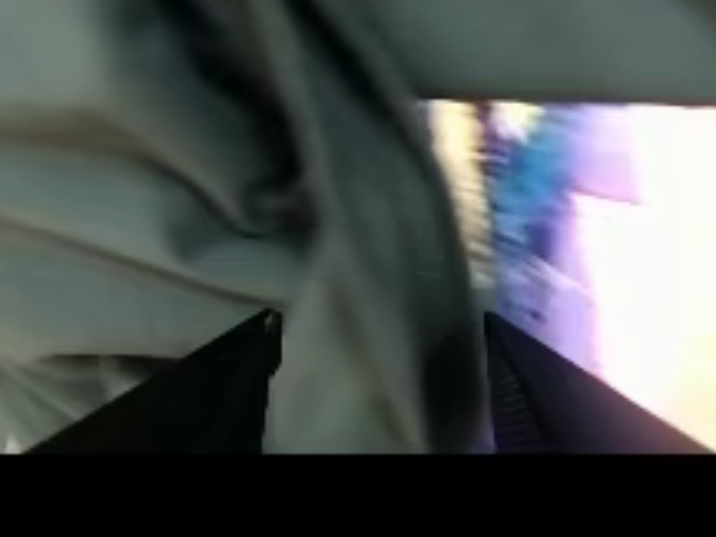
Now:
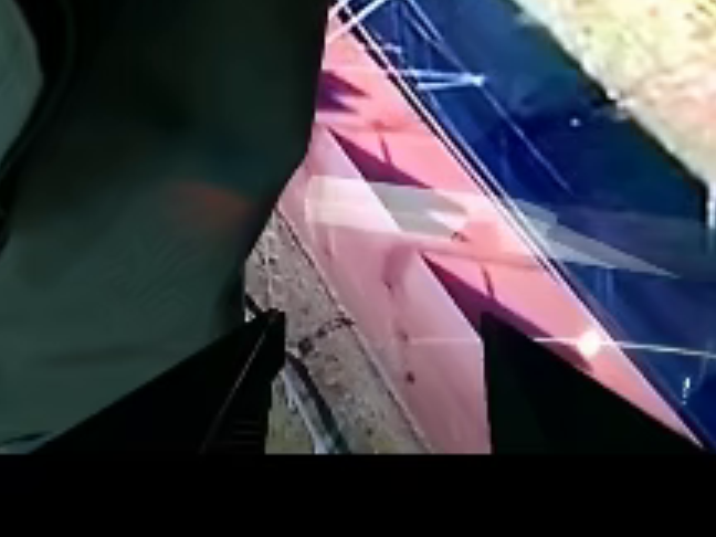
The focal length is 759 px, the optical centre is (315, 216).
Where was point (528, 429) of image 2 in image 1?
on the gripper
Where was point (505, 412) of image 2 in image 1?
on the gripper
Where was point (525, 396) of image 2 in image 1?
on the gripper
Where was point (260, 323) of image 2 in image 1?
on the gripper
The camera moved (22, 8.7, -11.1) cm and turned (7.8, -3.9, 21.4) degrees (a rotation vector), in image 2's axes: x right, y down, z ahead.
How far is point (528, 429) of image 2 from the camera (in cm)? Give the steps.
In image 1: it moves with the camera, so can't triangulate
Depth by eye ≈ 12.9 cm
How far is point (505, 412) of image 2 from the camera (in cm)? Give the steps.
In image 1: it moves with the camera, so can't triangulate
Depth by eye ≈ 14.2 cm
